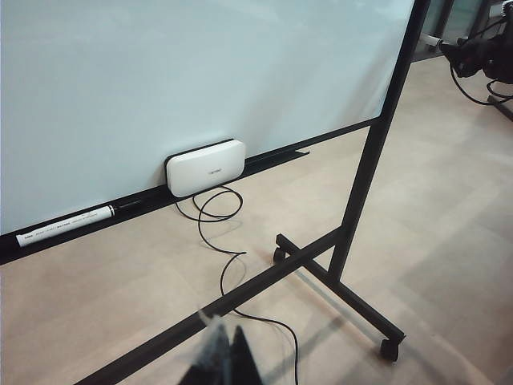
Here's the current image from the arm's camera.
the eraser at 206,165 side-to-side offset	0.077 meters left
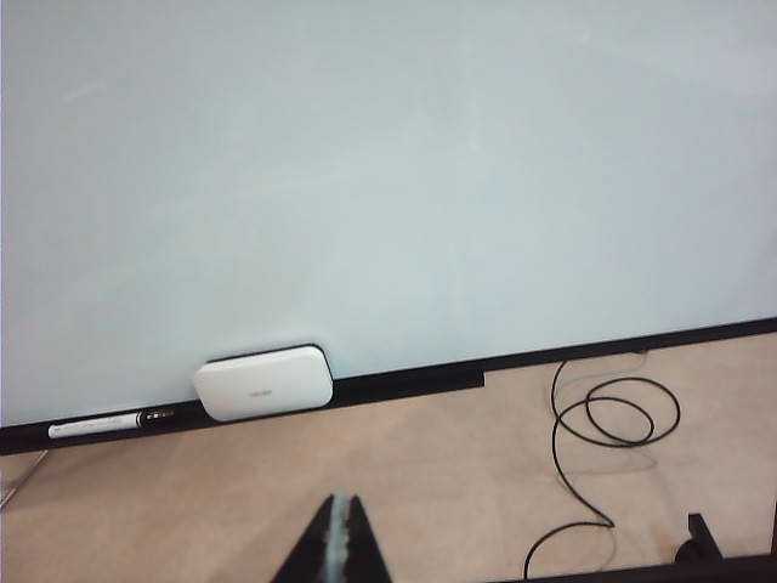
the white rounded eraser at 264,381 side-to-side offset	0.121 meters left
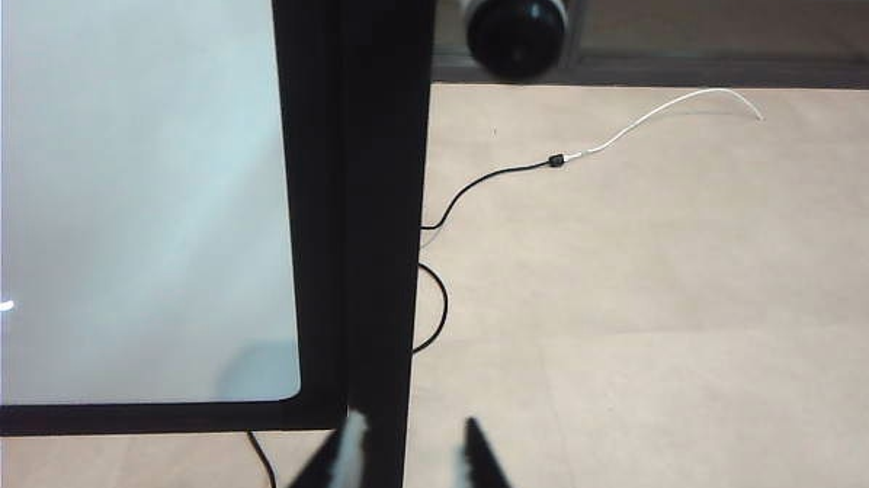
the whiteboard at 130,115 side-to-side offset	0.074 meters left
